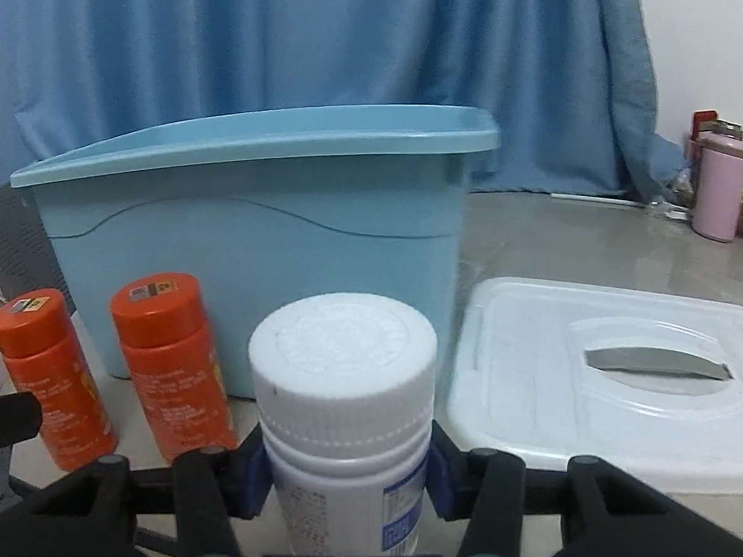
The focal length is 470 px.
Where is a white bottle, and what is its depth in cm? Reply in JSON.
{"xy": [344, 368], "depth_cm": 9.5}
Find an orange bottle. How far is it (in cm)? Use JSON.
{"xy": [160, 320], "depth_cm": 20.7}
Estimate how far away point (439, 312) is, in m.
0.245
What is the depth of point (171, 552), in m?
0.195
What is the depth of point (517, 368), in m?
0.304
